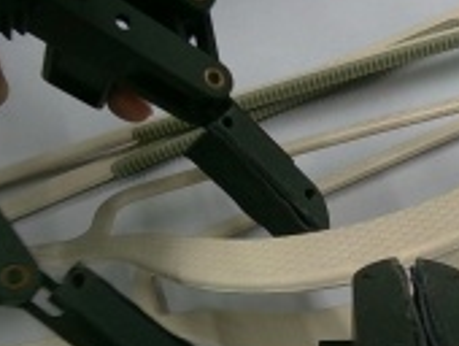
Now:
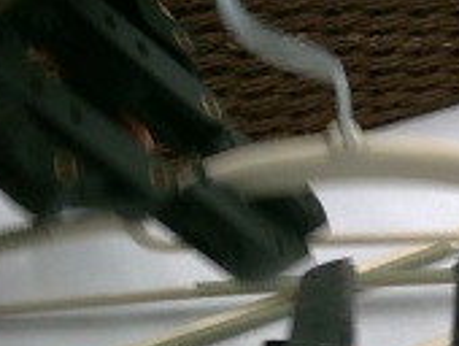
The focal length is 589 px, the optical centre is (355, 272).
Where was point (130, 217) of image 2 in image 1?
moved
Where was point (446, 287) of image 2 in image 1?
[454, 72]
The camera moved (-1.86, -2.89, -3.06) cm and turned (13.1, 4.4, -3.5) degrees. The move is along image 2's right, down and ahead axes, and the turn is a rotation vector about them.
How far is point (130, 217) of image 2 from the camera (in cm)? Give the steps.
In image 1: it moved, so can't triangulate
Depth by eye ≈ 15.3 cm
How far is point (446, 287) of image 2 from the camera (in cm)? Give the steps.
In image 1: (454, 72)
Lens distortion: small
With the camera's turn undone = (454, 72) rotated by (-13.1, -4.4, 3.5) degrees = (412, 219)
Parallax in y = 219 − 287 = -68 px
Pixels from centre = 219 − 272 = -53 px
Depth = (focal length × move down − pixels from centre × move ahead) / parallax = (589 × (-2.89) − (-53) × (-3.06)) / (-68) = (-1702.21 − 162.18) / (-68) = -1864.39 / (-68) = 27.4 cm
